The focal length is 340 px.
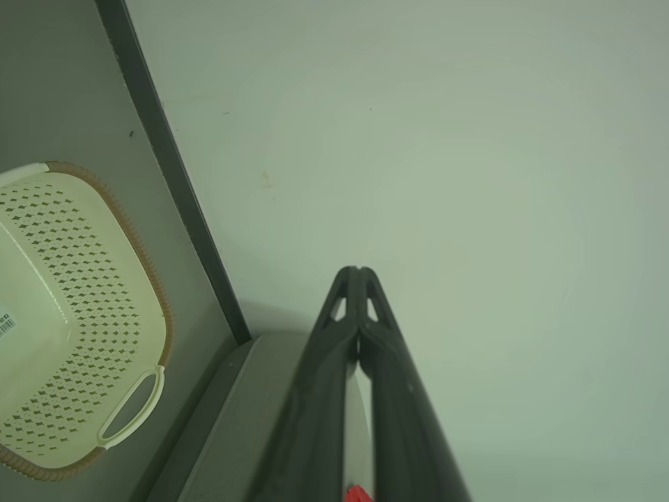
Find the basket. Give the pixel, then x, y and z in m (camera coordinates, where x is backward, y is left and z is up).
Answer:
[37,307], at (-0.444, 0.389, -0.073)

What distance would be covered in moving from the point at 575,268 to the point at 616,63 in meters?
0.340

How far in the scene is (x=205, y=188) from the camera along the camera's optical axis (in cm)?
66.3

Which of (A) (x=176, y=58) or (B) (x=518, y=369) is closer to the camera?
(A) (x=176, y=58)

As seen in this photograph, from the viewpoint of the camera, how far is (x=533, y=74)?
49.7cm

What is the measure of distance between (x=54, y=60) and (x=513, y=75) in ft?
2.240

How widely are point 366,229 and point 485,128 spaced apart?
0.265m

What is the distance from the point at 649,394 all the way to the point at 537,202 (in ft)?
1.842

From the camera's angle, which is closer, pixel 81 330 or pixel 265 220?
pixel 81 330

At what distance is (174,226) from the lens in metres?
0.677

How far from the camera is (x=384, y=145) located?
579 mm

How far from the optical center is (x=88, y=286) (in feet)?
1.442

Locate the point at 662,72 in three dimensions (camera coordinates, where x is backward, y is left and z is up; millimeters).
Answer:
(-457, -480, 265)

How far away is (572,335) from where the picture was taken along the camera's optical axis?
0.662 meters

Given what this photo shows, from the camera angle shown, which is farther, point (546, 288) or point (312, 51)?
point (546, 288)

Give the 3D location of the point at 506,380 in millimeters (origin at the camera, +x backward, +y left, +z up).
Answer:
(-759, -408, -306)

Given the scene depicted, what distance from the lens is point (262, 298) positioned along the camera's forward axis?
0.770 metres

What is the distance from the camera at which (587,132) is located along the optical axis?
0.509m
